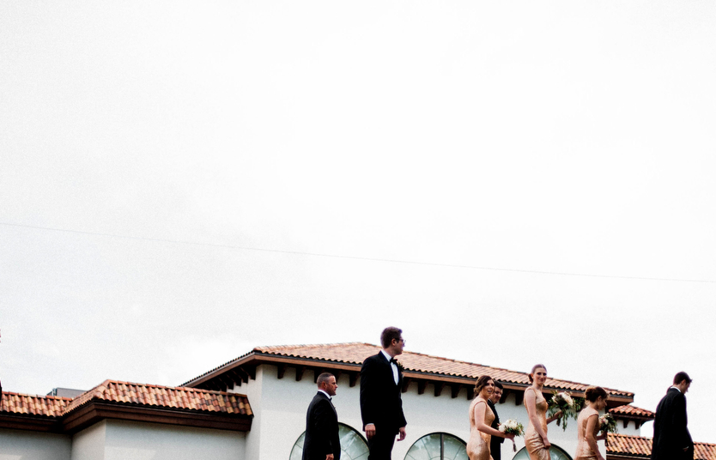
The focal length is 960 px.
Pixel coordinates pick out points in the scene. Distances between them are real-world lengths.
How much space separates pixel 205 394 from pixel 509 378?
9.94 m

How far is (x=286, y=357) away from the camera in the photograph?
28.2 m

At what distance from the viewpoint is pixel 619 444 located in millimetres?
32584

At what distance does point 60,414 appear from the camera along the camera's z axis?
29074 mm

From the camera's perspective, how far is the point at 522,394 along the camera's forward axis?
31.4 meters

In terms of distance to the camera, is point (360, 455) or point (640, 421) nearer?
point (360, 455)

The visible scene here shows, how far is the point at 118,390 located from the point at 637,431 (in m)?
18.5

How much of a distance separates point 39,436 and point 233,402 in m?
5.81

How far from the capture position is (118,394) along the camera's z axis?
2768cm

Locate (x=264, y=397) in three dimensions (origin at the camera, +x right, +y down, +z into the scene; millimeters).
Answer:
(-2735, 4936, 28299)

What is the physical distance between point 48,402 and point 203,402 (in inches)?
198

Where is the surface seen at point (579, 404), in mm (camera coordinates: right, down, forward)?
(6969, 5484, 29882)

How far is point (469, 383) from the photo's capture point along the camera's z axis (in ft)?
98.8

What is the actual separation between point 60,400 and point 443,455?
1199 cm

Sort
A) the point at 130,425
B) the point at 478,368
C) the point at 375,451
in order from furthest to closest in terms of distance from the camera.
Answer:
the point at 478,368, the point at 130,425, the point at 375,451

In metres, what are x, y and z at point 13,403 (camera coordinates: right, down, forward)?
(-10.19, 5.15, 28.74)

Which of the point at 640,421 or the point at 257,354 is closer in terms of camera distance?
the point at 257,354

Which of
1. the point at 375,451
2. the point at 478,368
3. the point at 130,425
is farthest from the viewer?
the point at 478,368

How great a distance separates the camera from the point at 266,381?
28578mm

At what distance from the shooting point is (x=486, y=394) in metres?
14.4

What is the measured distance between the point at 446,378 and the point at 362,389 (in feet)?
55.6

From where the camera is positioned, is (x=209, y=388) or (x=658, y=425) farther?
(x=209, y=388)

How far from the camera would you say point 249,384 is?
2964cm
